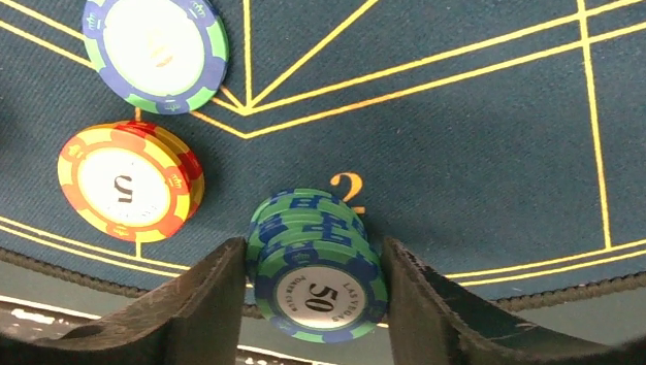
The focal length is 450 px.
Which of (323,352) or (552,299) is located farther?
(323,352)

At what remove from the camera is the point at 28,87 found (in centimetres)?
13.5

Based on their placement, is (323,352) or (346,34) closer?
(346,34)

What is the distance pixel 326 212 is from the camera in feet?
0.45

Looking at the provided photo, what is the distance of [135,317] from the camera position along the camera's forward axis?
0.08 m

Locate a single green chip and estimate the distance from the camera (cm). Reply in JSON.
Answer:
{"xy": [155, 40], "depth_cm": 12.1}

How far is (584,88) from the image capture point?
0.12m

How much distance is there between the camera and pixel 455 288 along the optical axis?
0.325 ft

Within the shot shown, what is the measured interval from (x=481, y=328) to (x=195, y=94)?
9.7 cm

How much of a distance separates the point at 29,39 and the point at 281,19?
0.07 m

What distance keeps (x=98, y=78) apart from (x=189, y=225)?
0.188ft

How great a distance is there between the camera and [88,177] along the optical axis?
132 mm

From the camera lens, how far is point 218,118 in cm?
13.6

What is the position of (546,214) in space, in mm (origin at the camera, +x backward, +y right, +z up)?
(-146, 73, -11)

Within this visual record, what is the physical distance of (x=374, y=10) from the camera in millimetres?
116

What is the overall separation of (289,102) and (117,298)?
0.12m

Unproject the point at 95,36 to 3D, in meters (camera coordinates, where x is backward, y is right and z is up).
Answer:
(-0.122, -0.062, 0.040)
